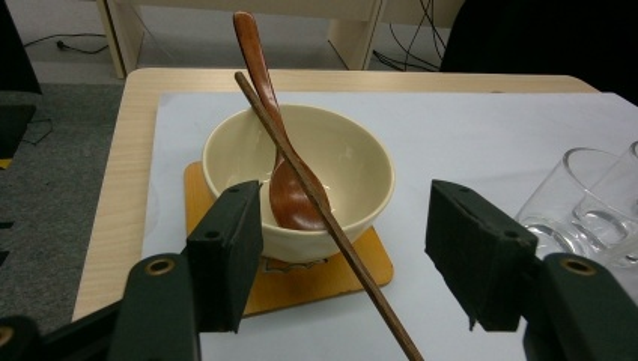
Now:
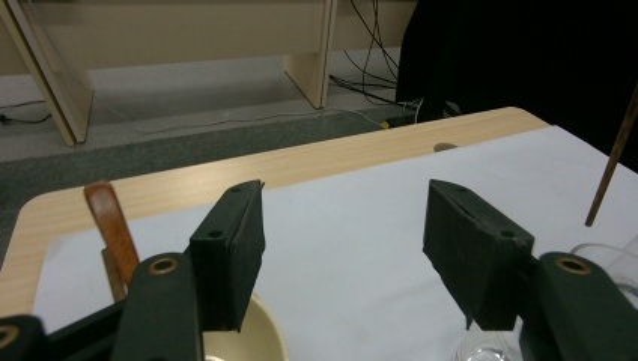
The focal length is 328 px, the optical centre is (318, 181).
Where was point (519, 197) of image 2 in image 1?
[572, 138]
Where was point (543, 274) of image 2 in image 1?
on the gripper
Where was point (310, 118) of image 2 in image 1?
hidden
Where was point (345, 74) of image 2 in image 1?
[388, 51]
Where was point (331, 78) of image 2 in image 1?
[374, 53]
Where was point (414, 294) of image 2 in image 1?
[473, 183]
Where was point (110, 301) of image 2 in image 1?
[215, 141]
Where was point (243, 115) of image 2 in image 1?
hidden
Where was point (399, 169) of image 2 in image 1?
[460, 98]
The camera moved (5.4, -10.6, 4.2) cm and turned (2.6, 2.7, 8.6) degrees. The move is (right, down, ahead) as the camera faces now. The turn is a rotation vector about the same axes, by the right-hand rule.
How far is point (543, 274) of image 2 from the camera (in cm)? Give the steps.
In image 1: it moves with the camera, so can't triangulate
Depth ≈ 6.3 cm
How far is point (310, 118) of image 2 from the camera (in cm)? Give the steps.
In image 1: hidden, so can't triangulate
Depth ≈ 180.8 cm
